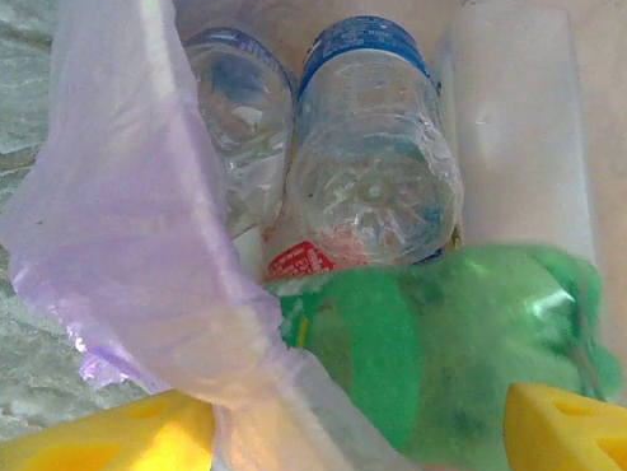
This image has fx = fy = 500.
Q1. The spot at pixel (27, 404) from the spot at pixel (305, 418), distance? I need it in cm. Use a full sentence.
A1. A straight line from the spot at pixel (27, 404) to the spot at pixel (305, 418) would be 30.0cm long.

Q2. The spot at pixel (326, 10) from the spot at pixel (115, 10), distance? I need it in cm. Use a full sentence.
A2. A straight line from the spot at pixel (326, 10) to the spot at pixel (115, 10) would be 19.9cm long.

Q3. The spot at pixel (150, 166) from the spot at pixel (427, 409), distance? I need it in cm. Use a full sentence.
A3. A straight line from the spot at pixel (150, 166) to the spot at pixel (427, 409) would be 8.1cm long.

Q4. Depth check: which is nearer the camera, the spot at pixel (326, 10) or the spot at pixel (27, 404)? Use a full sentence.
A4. Looking at the spot at pixel (326, 10) and the spot at pixel (27, 404), the camera sits closer to the spot at pixel (326, 10).

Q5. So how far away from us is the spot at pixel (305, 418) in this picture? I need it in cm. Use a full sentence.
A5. The spot at pixel (305, 418) sits 7.0cm from the camera.

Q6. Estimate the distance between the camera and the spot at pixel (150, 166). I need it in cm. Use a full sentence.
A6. From the viewpoint of this photo, the spot at pixel (150, 166) is 7.4cm away.

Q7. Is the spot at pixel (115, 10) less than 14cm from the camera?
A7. yes

